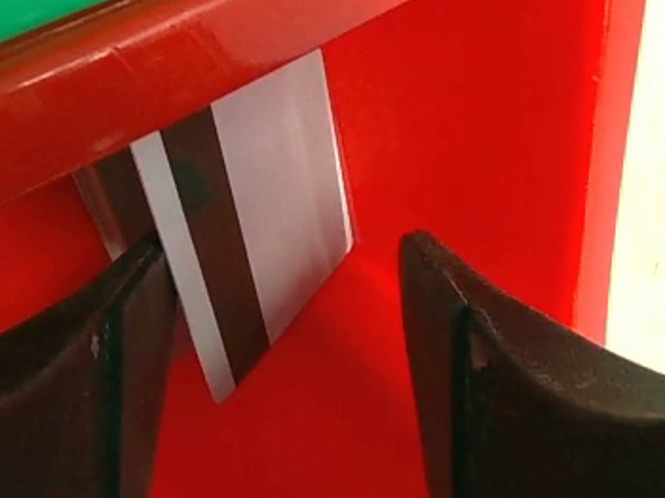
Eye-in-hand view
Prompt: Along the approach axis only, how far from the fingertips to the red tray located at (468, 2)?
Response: roughly 1.0 centimeters

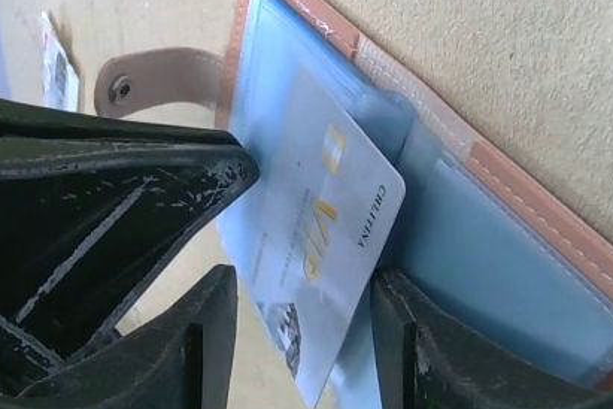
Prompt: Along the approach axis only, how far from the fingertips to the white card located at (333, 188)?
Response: roughly 1.3 centimeters

